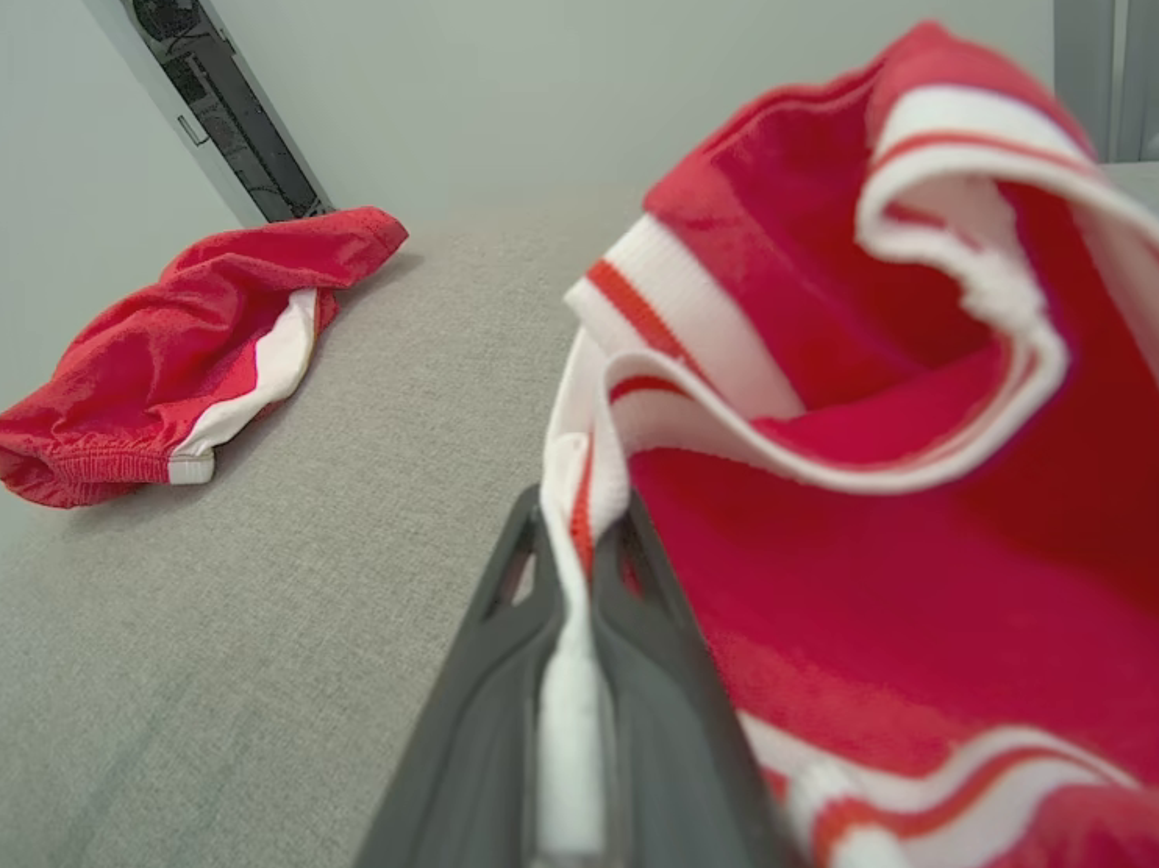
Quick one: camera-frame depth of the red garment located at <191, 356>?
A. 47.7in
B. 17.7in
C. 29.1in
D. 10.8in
B.
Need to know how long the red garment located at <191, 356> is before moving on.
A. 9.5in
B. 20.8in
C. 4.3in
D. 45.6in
A.
